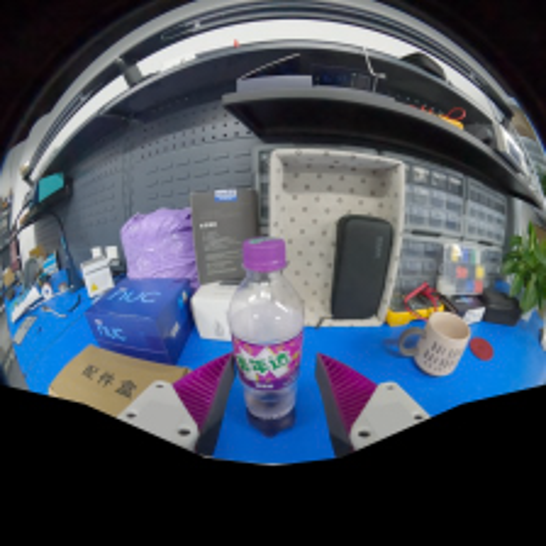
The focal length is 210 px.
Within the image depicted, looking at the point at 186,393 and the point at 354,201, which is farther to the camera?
the point at 354,201

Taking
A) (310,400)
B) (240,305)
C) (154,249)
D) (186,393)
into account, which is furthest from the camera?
(154,249)

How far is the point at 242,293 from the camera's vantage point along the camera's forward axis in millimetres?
152

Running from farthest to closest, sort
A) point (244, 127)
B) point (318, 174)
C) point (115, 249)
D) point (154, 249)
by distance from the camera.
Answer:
point (115, 249) → point (244, 127) → point (154, 249) → point (318, 174)

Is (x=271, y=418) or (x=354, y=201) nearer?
(x=271, y=418)

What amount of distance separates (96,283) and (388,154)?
0.957 meters

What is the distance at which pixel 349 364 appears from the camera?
32.5cm

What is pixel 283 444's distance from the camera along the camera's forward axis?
19.6 centimetres

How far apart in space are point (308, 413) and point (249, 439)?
0.089 m

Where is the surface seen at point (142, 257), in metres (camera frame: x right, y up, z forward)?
(-0.311, 0.036, 0.438)

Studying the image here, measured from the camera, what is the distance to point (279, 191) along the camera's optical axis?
37.8cm

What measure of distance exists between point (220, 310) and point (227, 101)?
375mm

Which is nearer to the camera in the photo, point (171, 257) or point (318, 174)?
point (318, 174)

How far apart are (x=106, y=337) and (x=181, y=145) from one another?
609 millimetres

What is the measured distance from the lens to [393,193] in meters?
0.345

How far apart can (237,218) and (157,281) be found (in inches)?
8.99

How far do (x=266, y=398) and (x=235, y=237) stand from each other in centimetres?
32.7

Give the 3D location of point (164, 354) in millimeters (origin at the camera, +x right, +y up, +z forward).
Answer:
(-184, -139, 306)

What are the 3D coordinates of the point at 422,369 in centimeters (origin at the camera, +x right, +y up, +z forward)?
(26.5, -17.3, 27.7)

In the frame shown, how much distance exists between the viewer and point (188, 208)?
492mm

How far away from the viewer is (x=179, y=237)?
17.29 inches

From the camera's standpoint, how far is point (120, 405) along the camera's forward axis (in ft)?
0.522

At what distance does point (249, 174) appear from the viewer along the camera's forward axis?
1.919ft
